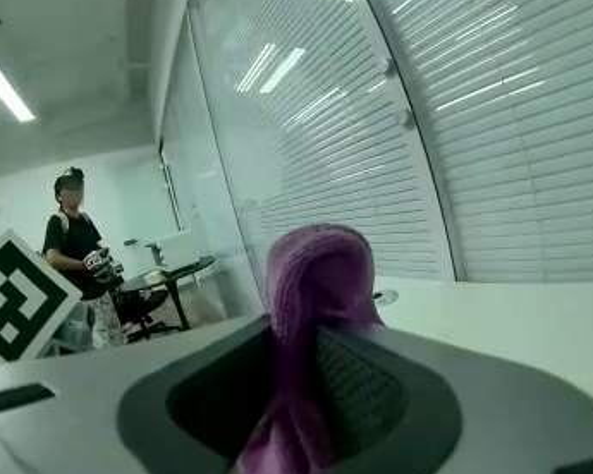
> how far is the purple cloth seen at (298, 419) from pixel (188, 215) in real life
296.0 centimeters.
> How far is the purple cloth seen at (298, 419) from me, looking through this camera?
10.3 centimeters.
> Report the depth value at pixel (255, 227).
123.8 centimeters.
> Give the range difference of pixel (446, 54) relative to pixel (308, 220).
-50.9 centimeters.
